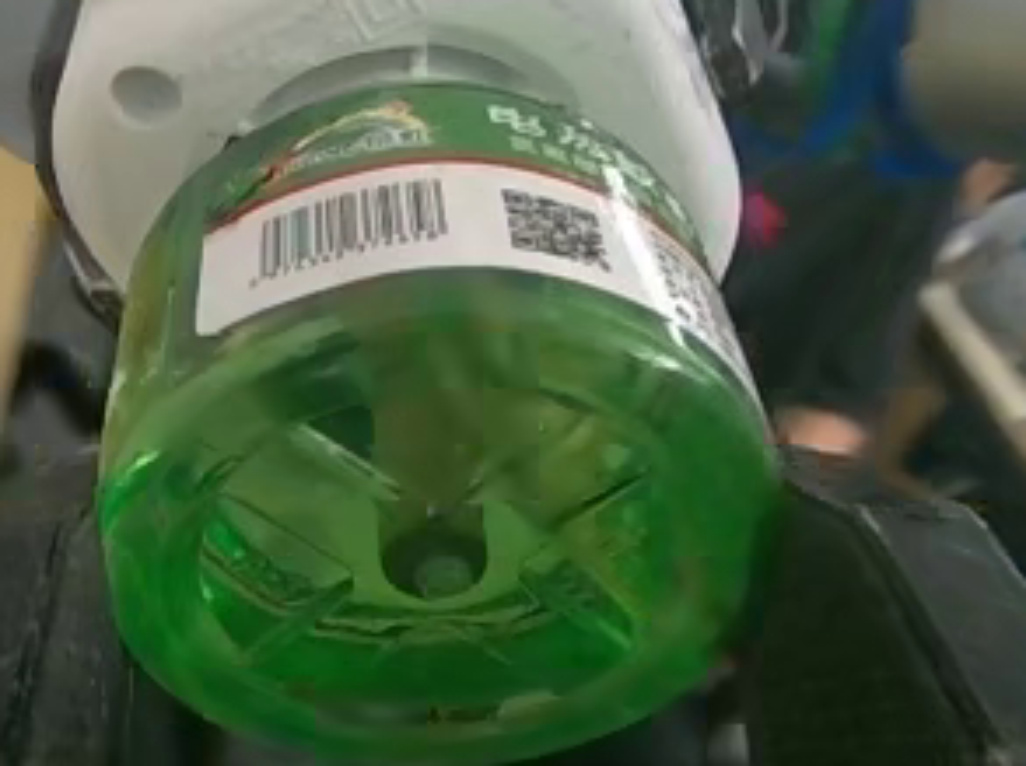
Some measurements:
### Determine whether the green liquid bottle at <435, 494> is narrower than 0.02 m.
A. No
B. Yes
A. No

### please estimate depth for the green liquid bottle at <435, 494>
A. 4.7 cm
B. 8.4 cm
B. 8.4 cm

